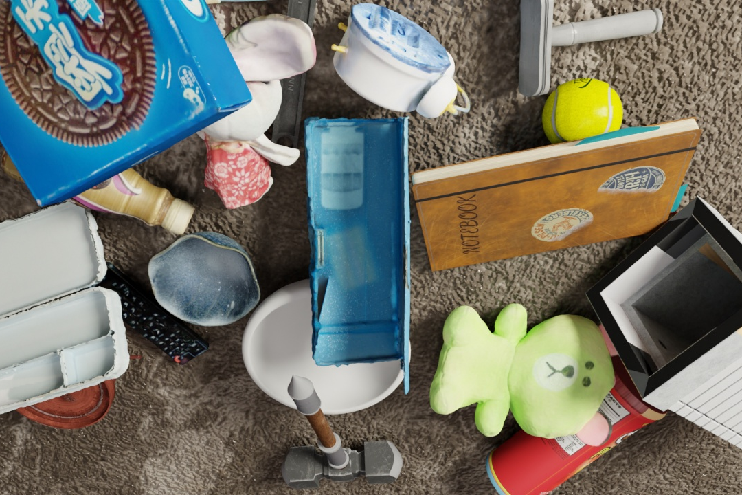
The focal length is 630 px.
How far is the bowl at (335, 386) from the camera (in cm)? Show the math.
Edge pixels: (262, 301), (377, 403)
True size ≈ 16.7 cm
Apparent size = √((377 - 262)² + (403 - 301)²) = 154 px
Depth = focal length × true size / apparent size = 630 × 16.7 / 154 = 68.3 cm
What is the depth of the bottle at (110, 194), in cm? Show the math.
Edge pixels: (2, 154), (194, 213)
True size ≈ 18.7 cm
Apparent size = √((194 - 2)² + (213 - 154)²) = 201 px
Depth = focal length × true size / apparent size = 630 × 18.7 / 201 = 58.6 cm
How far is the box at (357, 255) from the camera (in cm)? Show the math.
Edge pixels: (403, 117), (406, 393)
True size ≈ 23.9 cm
Apparent size = √((406 - 403)² + (393 - 117)²) = 276 px
Depth = focal length × true size / apparent size = 630 × 23.9 / 276 = 54.6 cm
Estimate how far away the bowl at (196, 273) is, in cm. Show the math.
Edge pixels: (148, 278), (257, 279)
True size ≈ 11.1 cm
Apparent size = √((257 - 148)² + (279 - 278)²) = 109 px
Depth = focal length × true size / apparent size = 630 × 11.1 / 109 = 64.2 cm
